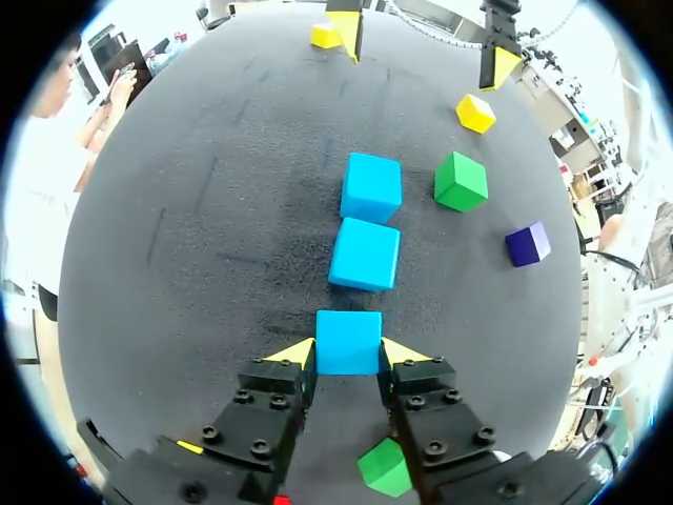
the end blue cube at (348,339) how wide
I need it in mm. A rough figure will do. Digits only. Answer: 30
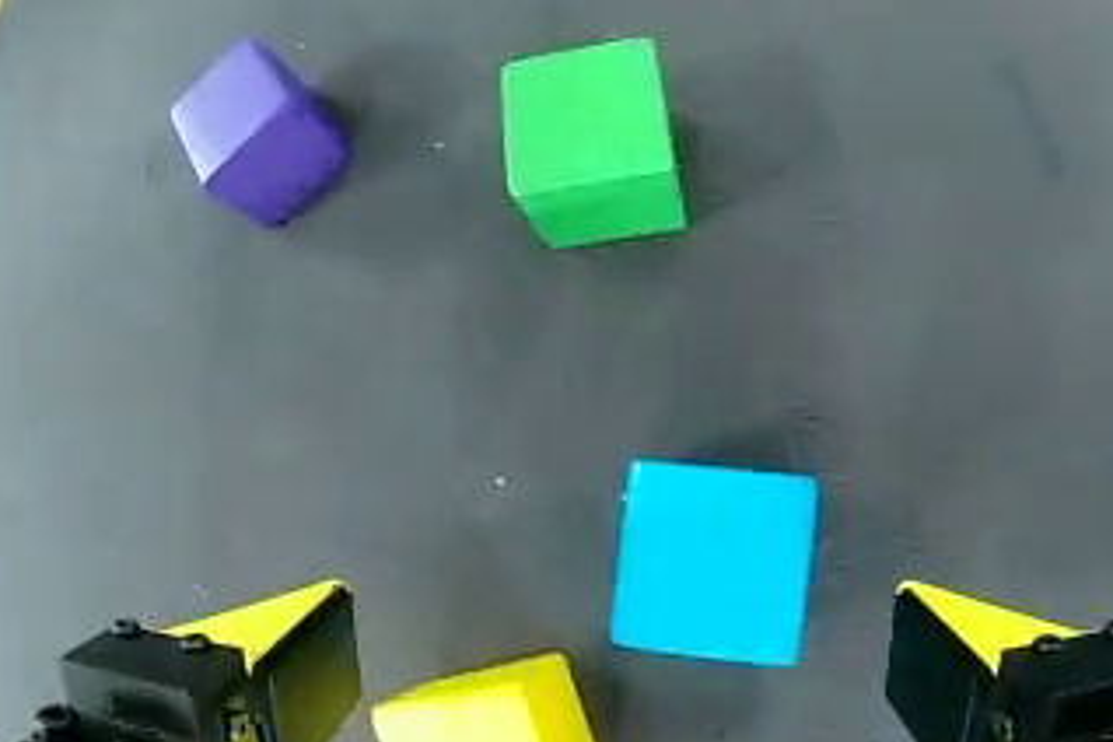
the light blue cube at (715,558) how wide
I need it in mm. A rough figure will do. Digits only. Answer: 31
